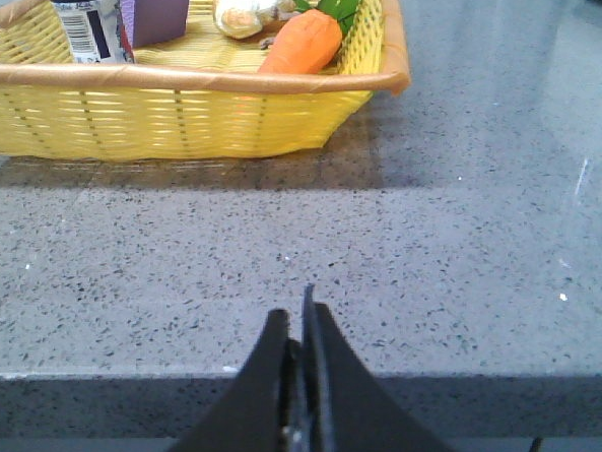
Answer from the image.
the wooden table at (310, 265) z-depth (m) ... No wooden table in this image
the yellow basket at (172, 109) compared to the spot at pixel (17, 55), nearer ... yellow basket at (172, 109)
